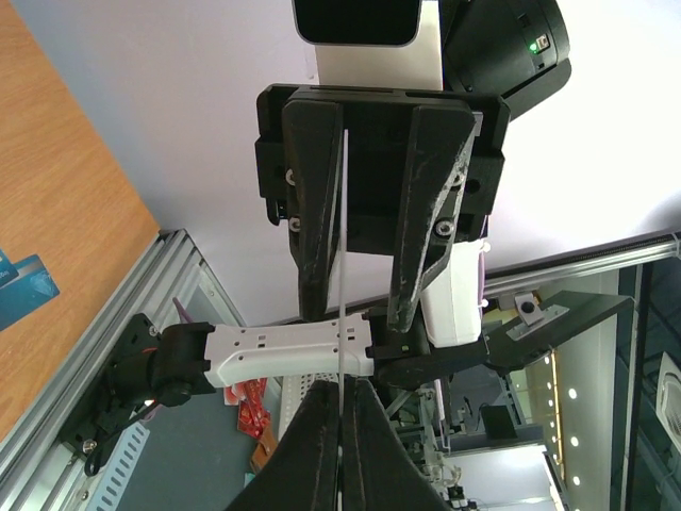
**What is the depth value of pixel (106, 186)? Give it in meters. Reply in plain English.**
0.612 meters.

**Give me the range from the camera to pixel (26, 132). Give it in meters. Reply in plain English.**
I'd say 0.501 meters.

**what depth is pixel (63, 134) at
Give it in meters. Reply in plain English.**
I'd say 0.555 meters.

